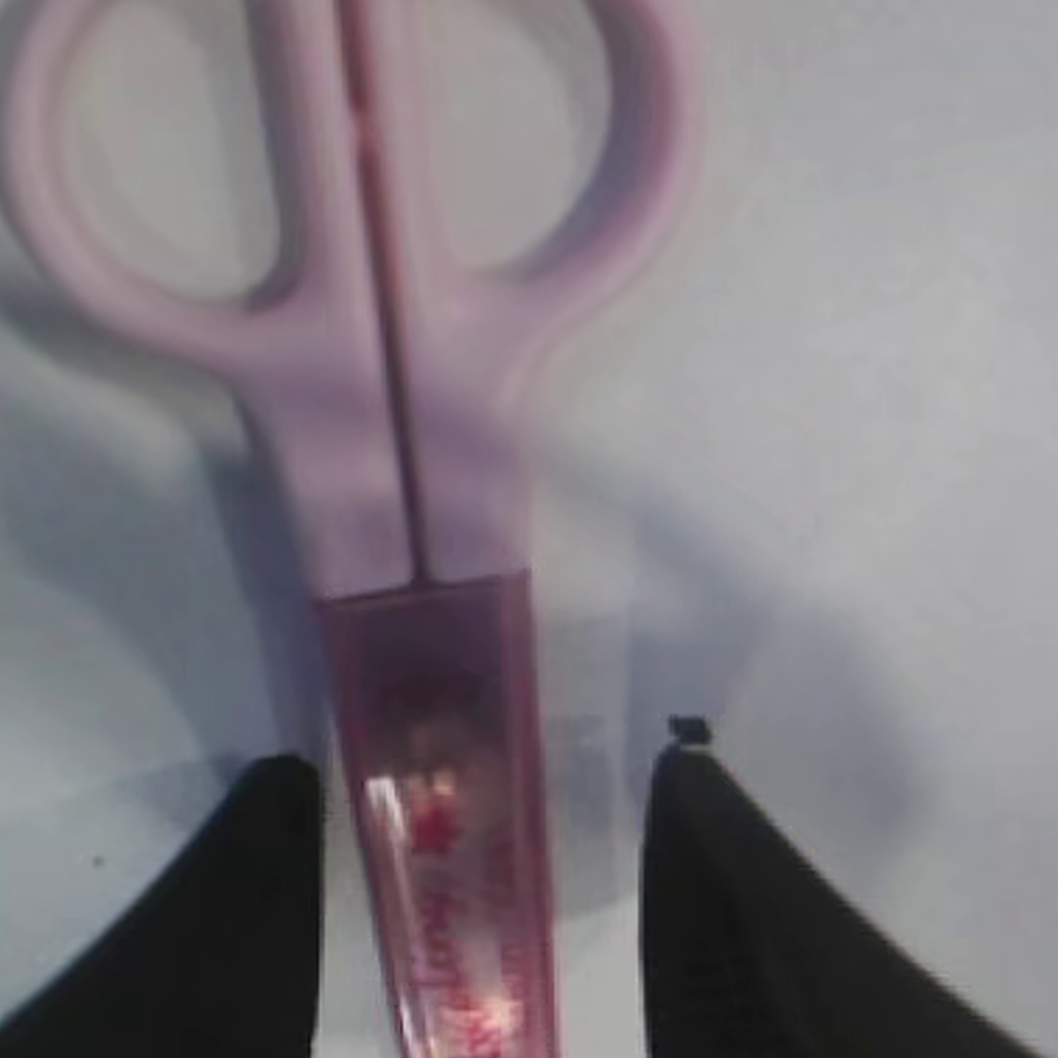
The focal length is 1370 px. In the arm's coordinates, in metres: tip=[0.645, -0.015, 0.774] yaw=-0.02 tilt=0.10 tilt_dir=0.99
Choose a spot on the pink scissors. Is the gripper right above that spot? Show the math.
Pink scissors: at (376, 424)
Where the gripper would land: (484, 852)
Offset right in the picture ≈ -0.009 m
Offset up in the picture ≈ 0.039 m
Picture right, in the arm's axes = (cos(yaw), sin(yaw)) = (cos(-0.02), sin(-0.02)) = (1.000, -0.020)
Picture up, in the arm's axes = (-sin(yaw), cos(yaw)) = (0.020, 1.000)
Move = offset right × picture right + offset up × picture up = -0.009 × (1.000, -0.020) + 0.039 × (0.020, 1.000) = (-0.008, 0.039) m
Goal = tip + move = (0.645, -0.015) + (-0.008, 0.039) = (0.637, 0.024) m
Distance to move = √((-0.008)² + 0.039²) = 0.040 m
Lined up (within 0.02 m)? 0.040 ≥ 0.02, so no
